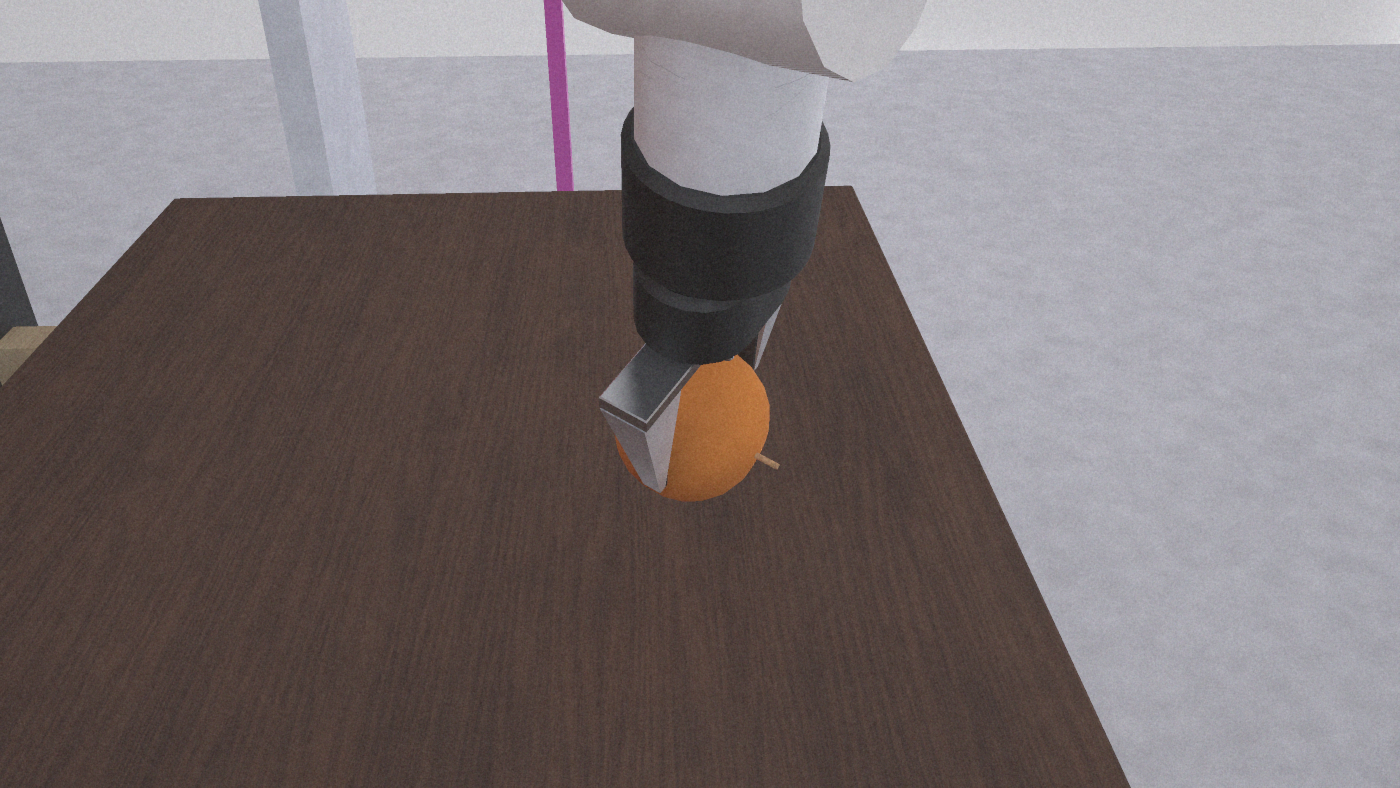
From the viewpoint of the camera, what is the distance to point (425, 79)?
3812 mm

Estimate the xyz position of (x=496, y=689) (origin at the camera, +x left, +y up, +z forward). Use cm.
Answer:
(8.3, -12.1, 45.9)

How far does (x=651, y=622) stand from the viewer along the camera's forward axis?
1.615ft

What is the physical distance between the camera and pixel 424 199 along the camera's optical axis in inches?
35.92

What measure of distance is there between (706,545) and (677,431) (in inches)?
5.19

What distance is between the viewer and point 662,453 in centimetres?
39.7

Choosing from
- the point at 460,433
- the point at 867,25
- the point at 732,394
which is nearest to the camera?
the point at 867,25

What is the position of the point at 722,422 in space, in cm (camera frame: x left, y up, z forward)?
(-0.8, -1.1, 42.1)

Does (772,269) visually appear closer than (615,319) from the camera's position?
Yes

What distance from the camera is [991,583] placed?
514 mm

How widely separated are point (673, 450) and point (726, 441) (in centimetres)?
2.0

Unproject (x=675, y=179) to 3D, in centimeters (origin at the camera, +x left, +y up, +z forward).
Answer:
(0.7, 6.0, 31.5)

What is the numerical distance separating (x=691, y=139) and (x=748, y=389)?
0.148 metres

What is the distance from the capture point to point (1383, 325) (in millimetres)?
2307

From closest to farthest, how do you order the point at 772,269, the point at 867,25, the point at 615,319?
the point at 867,25 < the point at 772,269 < the point at 615,319

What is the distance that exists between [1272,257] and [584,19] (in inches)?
105.42

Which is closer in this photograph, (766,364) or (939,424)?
(939,424)

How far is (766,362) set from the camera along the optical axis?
27.04 inches

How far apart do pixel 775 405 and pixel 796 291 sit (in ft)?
0.488

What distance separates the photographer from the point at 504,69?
3917 mm

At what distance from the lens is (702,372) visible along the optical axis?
42.6cm

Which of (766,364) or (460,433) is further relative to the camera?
(766,364)

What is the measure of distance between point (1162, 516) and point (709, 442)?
1536 mm
